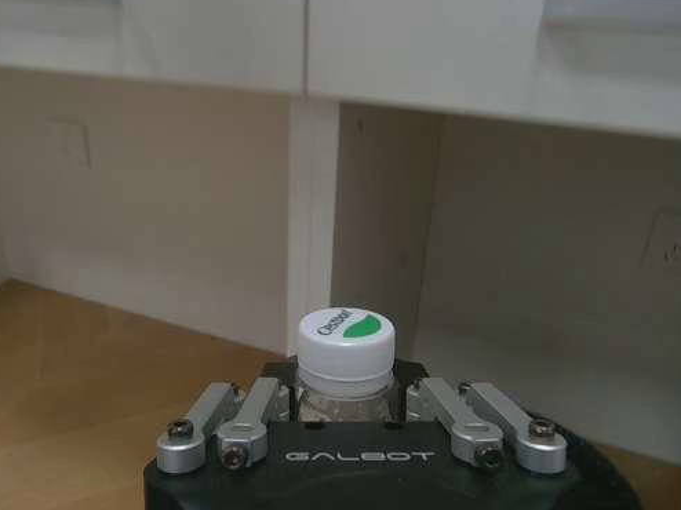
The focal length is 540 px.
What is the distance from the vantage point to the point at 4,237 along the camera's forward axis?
1140mm

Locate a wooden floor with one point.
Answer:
(47, 386)

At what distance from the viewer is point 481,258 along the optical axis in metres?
0.804

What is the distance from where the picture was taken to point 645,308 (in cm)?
74.9

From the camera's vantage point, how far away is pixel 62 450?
2.555ft

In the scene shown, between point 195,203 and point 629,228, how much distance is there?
664 millimetres

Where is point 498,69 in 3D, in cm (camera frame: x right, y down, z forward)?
(8.6, -10.2, 29.9)

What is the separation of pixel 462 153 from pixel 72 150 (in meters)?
0.698

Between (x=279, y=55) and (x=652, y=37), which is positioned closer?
(x=652, y=37)

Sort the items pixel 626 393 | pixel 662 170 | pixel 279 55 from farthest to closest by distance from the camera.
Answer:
1. pixel 626 393
2. pixel 662 170
3. pixel 279 55

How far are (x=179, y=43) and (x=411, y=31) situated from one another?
15.6 centimetres

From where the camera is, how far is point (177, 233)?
3.175 feet

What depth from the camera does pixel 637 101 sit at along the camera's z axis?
28.4 cm

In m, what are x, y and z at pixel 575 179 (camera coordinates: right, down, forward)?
(0.305, -0.098, 0.713)

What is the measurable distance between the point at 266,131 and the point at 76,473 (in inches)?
22.46

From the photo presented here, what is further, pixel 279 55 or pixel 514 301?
pixel 514 301

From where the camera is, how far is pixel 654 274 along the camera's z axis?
0.728 m

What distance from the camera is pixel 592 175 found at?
0.704 metres
